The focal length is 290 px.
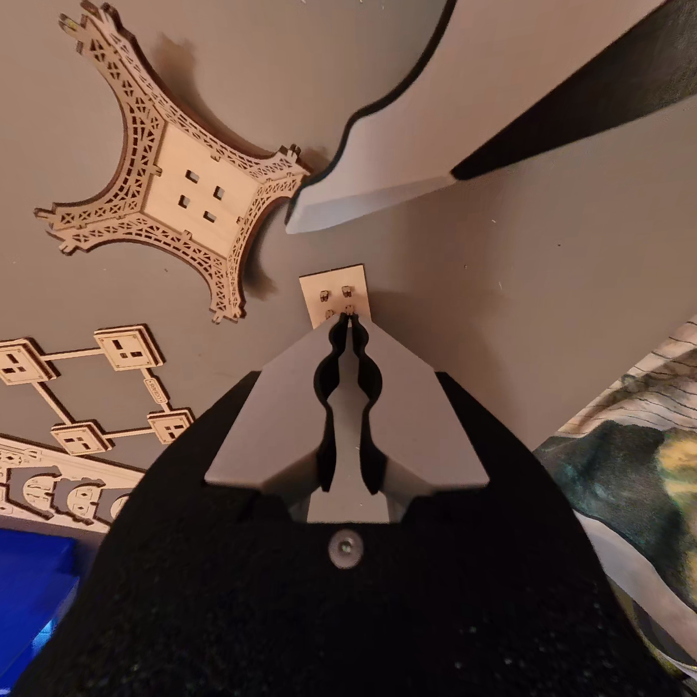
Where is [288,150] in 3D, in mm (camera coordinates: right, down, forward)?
(-23, -75, 110)

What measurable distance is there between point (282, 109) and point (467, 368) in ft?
0.526

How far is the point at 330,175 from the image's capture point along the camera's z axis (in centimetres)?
7.7

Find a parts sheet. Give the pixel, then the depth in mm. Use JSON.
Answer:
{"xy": [56, 486], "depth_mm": 211}

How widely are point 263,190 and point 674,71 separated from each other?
114 millimetres

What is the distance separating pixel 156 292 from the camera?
5.68 inches

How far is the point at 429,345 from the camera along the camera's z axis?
172 millimetres

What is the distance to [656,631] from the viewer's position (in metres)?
0.258

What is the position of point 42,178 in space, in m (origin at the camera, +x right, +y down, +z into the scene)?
(-0.122, -0.068, 0.117)

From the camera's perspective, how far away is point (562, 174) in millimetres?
130

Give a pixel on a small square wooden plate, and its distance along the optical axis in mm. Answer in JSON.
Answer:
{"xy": [334, 288], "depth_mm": 148}

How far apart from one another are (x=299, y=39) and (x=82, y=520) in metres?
0.337

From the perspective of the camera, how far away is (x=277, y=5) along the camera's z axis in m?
0.098

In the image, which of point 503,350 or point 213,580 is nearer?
point 213,580

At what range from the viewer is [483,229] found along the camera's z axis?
14.0 centimetres

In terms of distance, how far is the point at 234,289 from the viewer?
12.9 centimetres

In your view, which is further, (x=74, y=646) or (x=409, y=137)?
(x=409, y=137)

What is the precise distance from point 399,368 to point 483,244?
8.9 centimetres

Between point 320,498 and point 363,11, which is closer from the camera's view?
point 363,11
